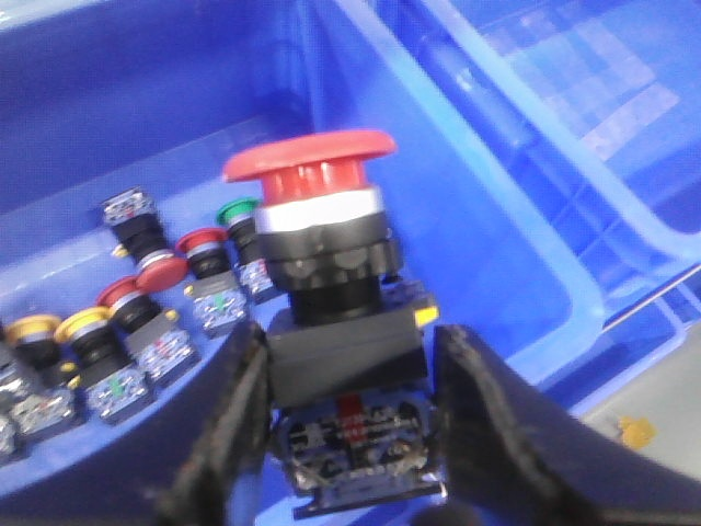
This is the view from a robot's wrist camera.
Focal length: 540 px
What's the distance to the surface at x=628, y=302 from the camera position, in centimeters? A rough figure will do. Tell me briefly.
The camera sees the surface at x=628, y=302 at a depth of 38 cm.
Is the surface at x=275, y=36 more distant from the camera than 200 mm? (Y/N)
Y
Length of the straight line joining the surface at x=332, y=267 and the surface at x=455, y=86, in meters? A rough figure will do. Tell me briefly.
Taking depth into account, the surface at x=332, y=267 and the surface at x=455, y=86 are 0.27 m apart.
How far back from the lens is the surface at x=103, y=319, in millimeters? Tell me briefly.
The depth of the surface at x=103, y=319 is 378 mm.
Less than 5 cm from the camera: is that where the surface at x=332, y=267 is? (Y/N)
N
